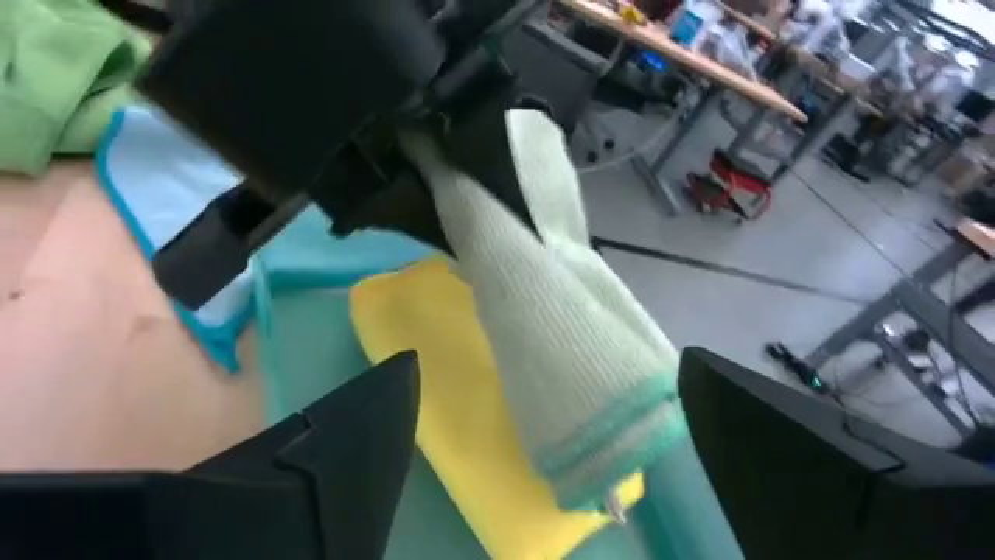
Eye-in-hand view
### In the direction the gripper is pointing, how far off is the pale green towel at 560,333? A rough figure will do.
Approx. 1 inch

